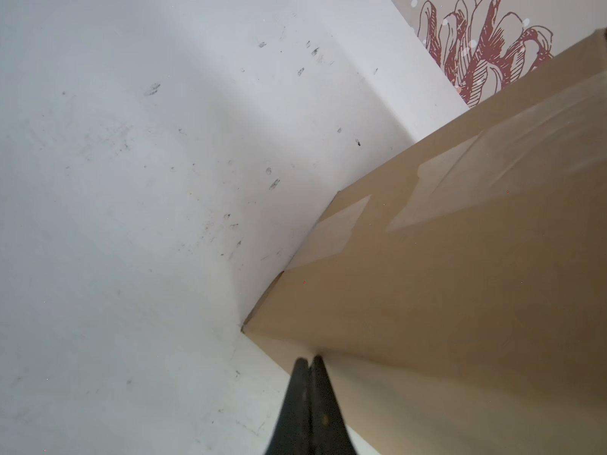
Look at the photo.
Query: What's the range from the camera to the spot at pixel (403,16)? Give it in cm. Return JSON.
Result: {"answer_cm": 40.8}
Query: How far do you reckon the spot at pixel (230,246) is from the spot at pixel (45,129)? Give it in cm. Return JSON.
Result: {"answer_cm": 11.3}
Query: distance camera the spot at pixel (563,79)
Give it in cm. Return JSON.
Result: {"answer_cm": 8.7}
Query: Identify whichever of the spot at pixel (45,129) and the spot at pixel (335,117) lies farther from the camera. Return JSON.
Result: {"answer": "spot at pixel (335,117)"}
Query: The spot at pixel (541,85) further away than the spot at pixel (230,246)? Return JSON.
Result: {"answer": false}
